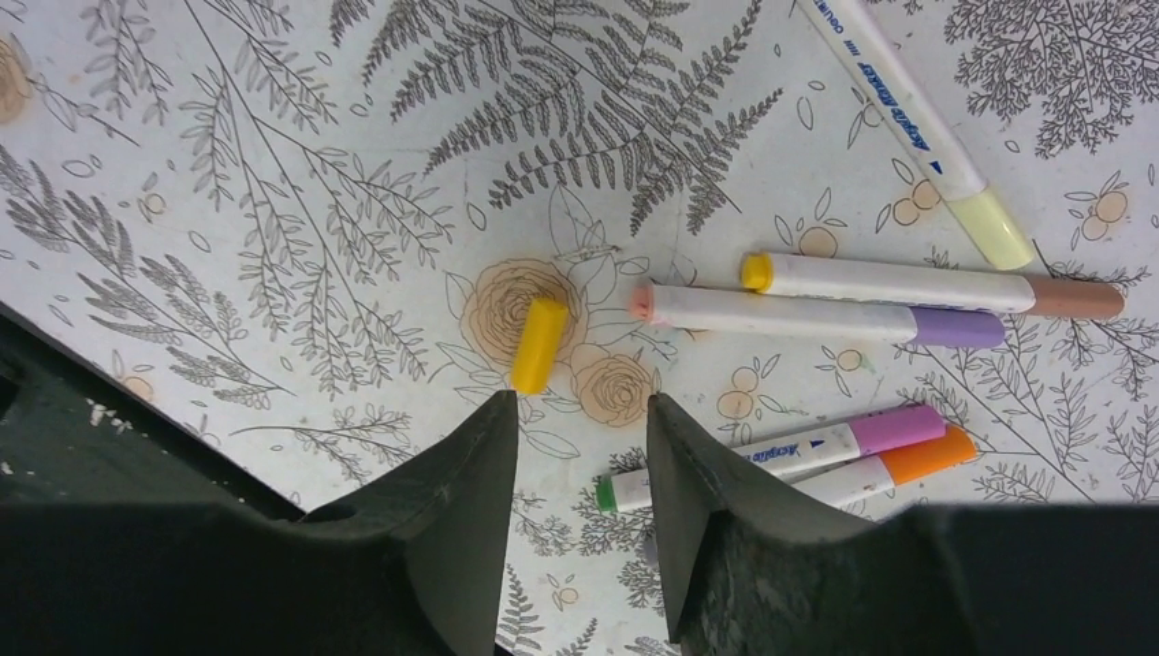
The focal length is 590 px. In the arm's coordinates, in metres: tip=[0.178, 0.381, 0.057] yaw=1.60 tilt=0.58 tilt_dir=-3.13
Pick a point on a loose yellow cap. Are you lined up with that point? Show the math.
Loose yellow cap: at (540, 345)
Spot straight below the gripper: (582, 338)
Error right in the picture: about -0.014 m
Error up in the picture: about 0.001 m
Picture right, in the arm's axes = (cos(yaw), sin(yaw)) = (cos(1.60), sin(1.60)) = (-0.029, 1.000)
Picture up, in the arm's axes = (-sin(yaw), cos(yaw)) = (-1.000, -0.029)
Move = error right * picture right + error up * picture up = -0.014 * (-0.029, 1.000) + 0.001 * (-1.000, -0.029) = (-0.001, -0.014) m
Target = tip + move = (0.178, 0.381) + (-0.001, -0.014) = (0.177, 0.367) m
Distance to move = sqrt((-0.001)^2 + (-0.014)^2) = 0.014 m
Lined up (within 0.02 m)? 0.014 < 0.02, so yes
